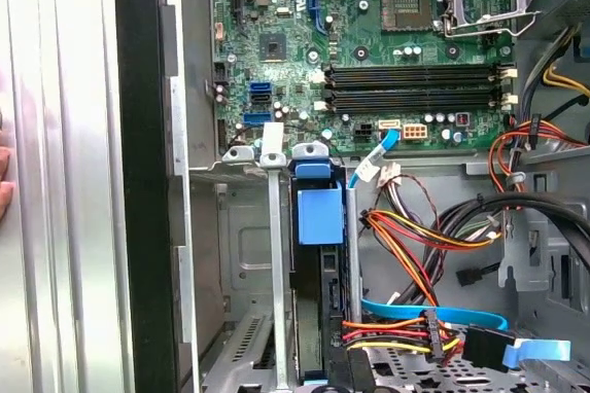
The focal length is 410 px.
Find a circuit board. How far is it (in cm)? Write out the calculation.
Position in the image: (274, 44)
Edges: (213, 56), (511, 56)
Size in pixels = 511 - 213 = 298 px
True size ≈ 24.5 cm
Distance = focal length * true size / size in pixels = 410 * 24.5 / 298 = 33.7 cm
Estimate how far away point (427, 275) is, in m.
0.29
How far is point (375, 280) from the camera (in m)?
0.35
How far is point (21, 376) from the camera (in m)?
0.35
